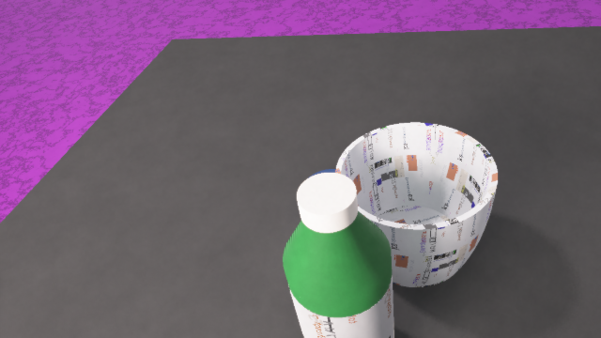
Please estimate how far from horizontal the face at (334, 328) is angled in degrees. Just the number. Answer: 90
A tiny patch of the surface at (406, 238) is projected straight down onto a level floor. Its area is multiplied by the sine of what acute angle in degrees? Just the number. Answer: 1
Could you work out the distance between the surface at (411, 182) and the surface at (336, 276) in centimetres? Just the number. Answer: 20
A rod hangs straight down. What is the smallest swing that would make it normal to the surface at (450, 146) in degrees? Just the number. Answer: 88
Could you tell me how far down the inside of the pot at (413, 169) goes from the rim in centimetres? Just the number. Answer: 8
